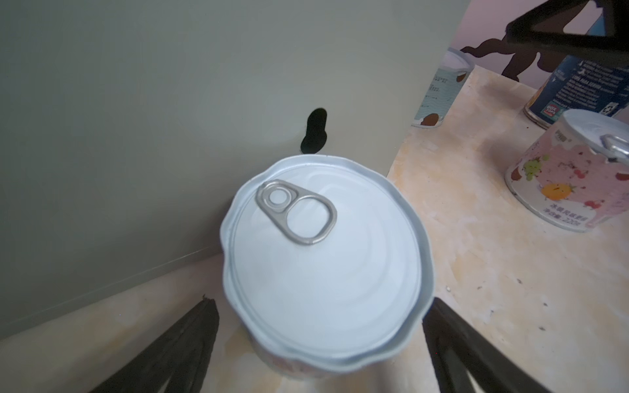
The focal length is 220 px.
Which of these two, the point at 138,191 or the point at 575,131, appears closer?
the point at 138,191

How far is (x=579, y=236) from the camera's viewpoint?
18.5 cm

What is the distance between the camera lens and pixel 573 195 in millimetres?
167

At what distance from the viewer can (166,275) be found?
0.382ft

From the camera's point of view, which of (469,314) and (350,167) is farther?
(469,314)

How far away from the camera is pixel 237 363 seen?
9.9 cm

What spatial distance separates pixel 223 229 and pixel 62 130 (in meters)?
0.048

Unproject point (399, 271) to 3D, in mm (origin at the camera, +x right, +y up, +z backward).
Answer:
(28, -27, -75)

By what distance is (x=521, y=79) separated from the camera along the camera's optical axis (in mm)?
462

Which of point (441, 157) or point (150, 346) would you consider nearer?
point (150, 346)

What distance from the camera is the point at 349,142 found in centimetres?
12.2

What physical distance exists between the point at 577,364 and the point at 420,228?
0.133 metres

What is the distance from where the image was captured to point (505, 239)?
0.560 feet

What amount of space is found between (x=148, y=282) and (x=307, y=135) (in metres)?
0.108

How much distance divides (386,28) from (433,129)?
0.684ft

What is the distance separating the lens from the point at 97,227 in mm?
82

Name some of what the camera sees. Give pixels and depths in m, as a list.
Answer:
- tall blue can [578,92]: 0.264 m

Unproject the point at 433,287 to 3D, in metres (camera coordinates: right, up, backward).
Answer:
(0.038, -0.031, -0.072)
